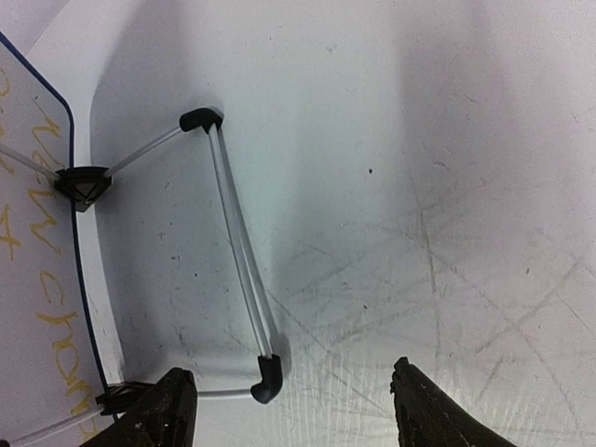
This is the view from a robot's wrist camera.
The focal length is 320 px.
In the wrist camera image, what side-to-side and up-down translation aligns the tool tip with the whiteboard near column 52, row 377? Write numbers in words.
Five inches to the left; two inches down
